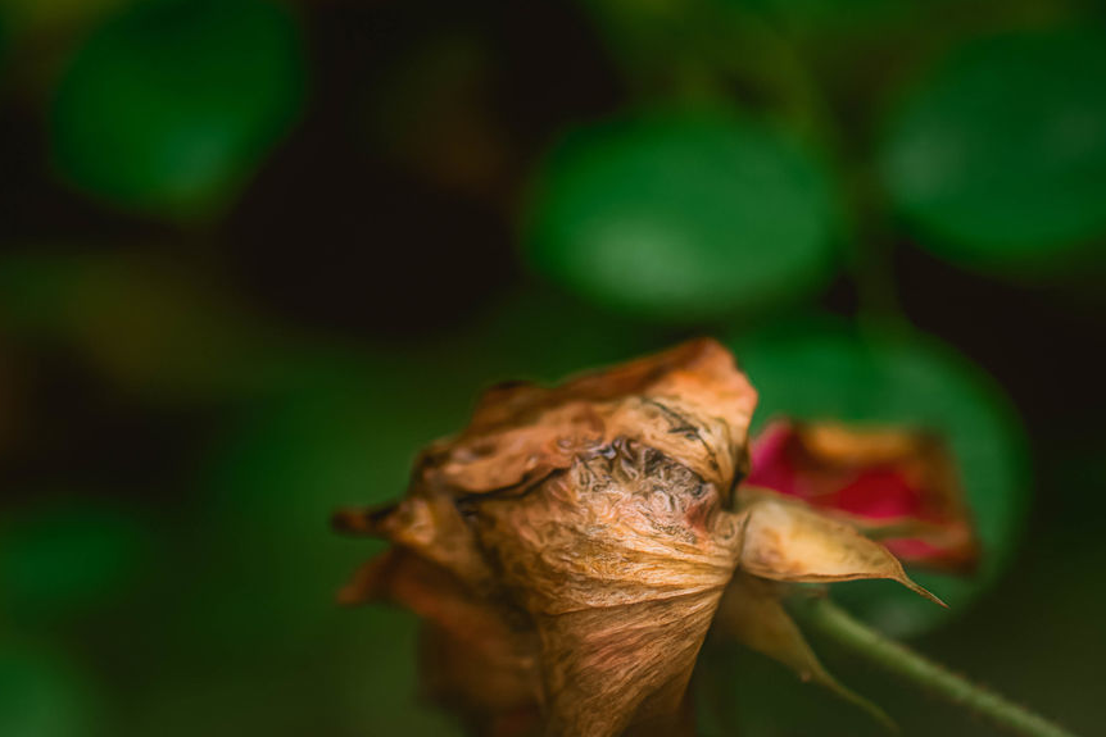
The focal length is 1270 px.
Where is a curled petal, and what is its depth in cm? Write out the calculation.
Position in the image: (873, 486)
Endpoints: (760, 433), (973, 529)
Span in the image = sqrt((973 - 760)^2 + (529 - 433)^2) = 234 px
Real span ≈ 2.2 cm
Distance = focal length * real span / span in the image = 1270 * 2.2 / 234 = 11.9 cm
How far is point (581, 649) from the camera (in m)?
0.09
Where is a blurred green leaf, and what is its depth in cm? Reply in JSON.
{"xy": [1041, 144], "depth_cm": 13.8}
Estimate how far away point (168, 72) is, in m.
0.14
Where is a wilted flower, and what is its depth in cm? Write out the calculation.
Position in the image: (613, 571)
Endpoints: (447, 709), (835, 428)
Span in the image = sqrt((835 - 447)^2 + (709 - 428)^2) = 479 px
Real span ≈ 3.7 cm
Distance = focal length * real span / span in the image = 1270 * 3.7 / 479 = 9.8 cm
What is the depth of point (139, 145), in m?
0.13
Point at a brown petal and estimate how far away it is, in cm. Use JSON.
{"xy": [462, 656], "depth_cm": 10.9}
